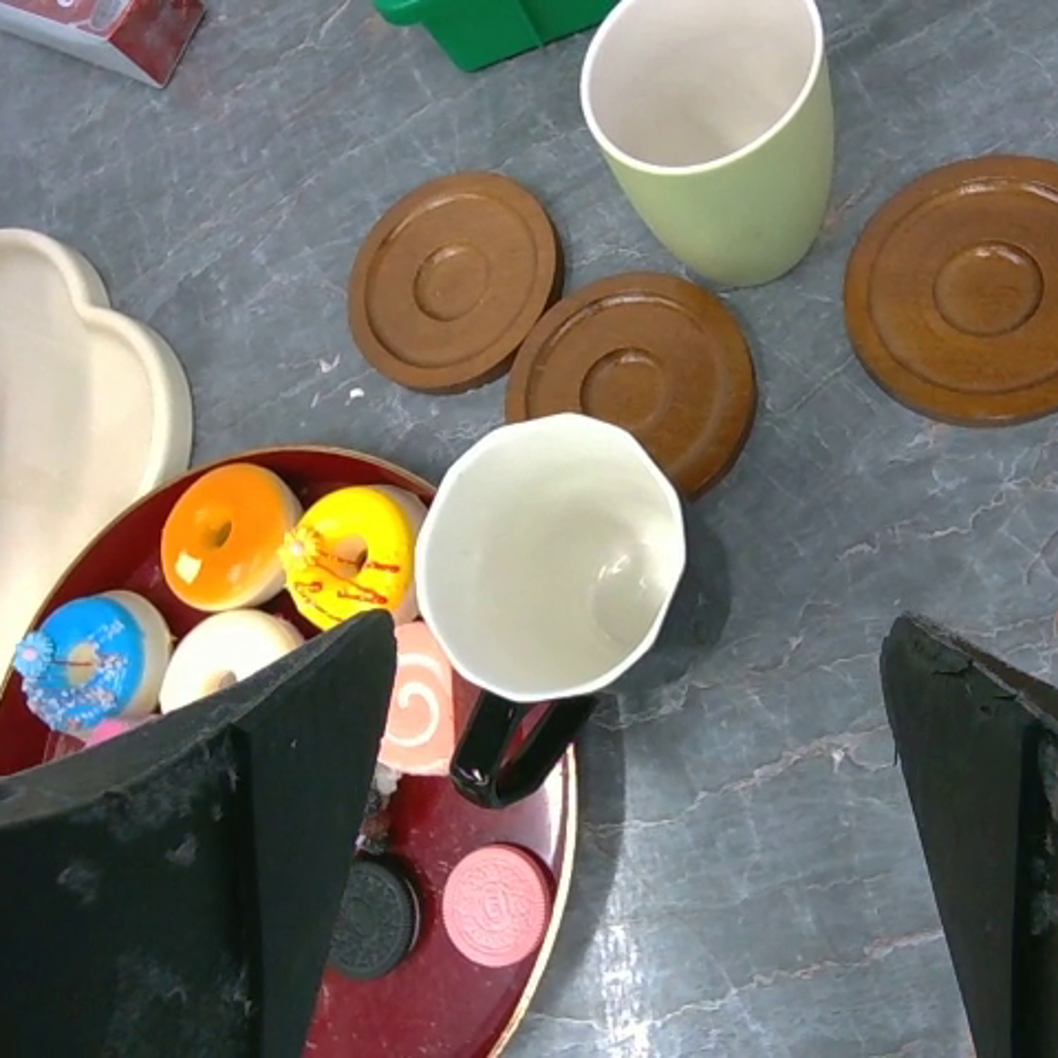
Query: How far should the jaws open to grab the blue donut, in centimeters?
Result: 6.0 cm.
Query: Of the blue donut and the pale green mug @ [706, 93], which sits deeper in the scene?
Result: The blue donut.
